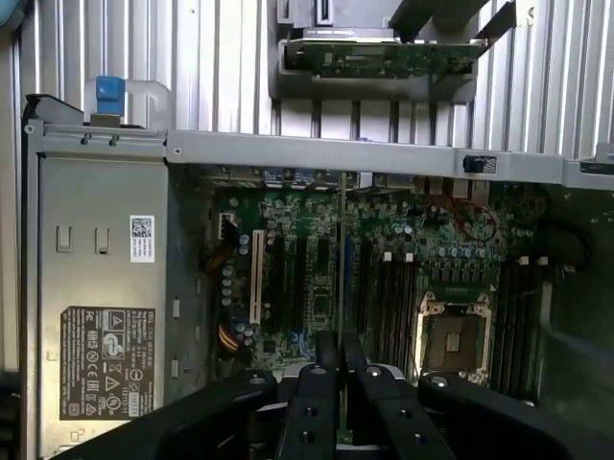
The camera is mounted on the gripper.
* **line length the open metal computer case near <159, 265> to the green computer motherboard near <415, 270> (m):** 0.245
